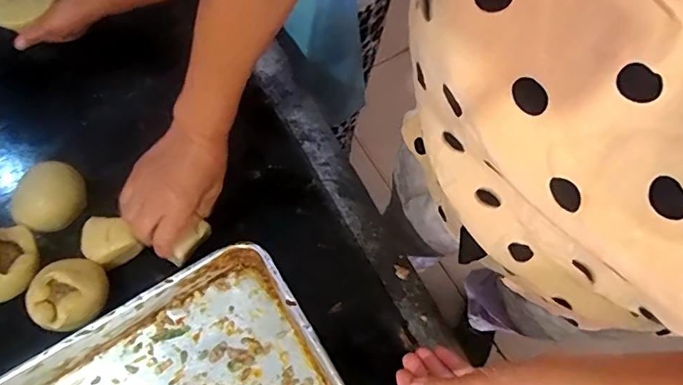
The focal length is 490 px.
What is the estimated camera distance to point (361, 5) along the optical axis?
708 millimetres

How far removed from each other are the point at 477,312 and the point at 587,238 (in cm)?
90.5

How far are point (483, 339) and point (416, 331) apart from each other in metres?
0.69

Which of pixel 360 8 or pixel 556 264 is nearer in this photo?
pixel 556 264

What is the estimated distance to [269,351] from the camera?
20.73 inches

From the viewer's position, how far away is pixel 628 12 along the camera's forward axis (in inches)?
7.76

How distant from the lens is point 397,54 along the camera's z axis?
139.4 cm

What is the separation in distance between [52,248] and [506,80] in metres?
0.58

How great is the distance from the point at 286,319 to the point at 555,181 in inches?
14.13

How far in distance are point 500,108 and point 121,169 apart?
1.744 feet

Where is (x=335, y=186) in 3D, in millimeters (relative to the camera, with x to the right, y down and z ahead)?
(-8, -9, 615)

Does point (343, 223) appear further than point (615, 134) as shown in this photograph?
Yes

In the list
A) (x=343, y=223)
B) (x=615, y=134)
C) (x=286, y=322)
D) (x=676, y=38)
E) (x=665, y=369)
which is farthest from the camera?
(x=343, y=223)

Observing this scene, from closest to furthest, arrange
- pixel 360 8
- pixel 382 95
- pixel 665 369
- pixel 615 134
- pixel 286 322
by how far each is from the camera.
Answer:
pixel 615 134
pixel 665 369
pixel 286 322
pixel 360 8
pixel 382 95

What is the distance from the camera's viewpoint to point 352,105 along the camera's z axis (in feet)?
3.27

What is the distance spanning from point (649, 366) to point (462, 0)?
0.867 feet

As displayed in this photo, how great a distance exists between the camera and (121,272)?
0.57 m

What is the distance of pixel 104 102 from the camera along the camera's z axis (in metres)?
0.66

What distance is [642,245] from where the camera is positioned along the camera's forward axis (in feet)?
0.76

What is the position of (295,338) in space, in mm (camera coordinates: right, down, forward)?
(-48, 153, 529)

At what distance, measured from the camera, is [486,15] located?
223 mm

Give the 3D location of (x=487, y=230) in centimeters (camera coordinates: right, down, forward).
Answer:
(11.2, 2.9, 37.4)

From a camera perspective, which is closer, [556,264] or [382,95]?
[556,264]
